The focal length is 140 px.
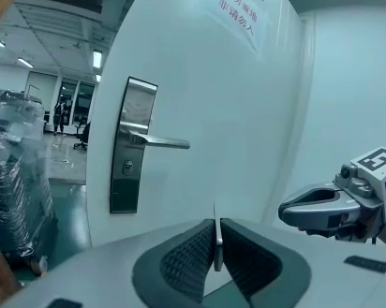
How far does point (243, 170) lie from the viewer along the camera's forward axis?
56.6 centimetres

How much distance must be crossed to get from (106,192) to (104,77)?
0.866ft

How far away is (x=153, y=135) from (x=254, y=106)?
0.400 meters

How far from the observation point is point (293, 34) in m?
0.548

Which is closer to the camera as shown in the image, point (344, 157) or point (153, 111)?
point (153, 111)

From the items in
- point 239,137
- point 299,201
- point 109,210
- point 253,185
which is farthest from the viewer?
point 253,185

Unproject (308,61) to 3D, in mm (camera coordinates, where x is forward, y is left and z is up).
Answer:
(601, -693, 586)

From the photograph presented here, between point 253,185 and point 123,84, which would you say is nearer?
point 123,84

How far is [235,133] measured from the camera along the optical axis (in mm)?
494

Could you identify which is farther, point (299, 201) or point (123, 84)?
point (123, 84)

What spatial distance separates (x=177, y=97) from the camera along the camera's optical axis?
362mm

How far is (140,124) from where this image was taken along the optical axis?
325mm

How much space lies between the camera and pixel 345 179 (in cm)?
13.9

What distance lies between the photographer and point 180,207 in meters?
0.449

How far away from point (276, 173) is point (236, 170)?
0.359m

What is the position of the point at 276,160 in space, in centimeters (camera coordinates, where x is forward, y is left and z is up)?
(70.1, -46.4, -3.8)

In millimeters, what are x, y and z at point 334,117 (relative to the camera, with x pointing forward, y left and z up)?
(522, -745, 200)

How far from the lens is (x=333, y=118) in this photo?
0.527 meters

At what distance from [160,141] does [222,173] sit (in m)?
0.293

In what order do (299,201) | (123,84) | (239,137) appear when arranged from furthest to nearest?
(239,137), (123,84), (299,201)

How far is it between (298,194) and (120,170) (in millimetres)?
364

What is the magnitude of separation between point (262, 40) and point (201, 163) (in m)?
0.573

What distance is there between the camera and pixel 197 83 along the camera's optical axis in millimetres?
377
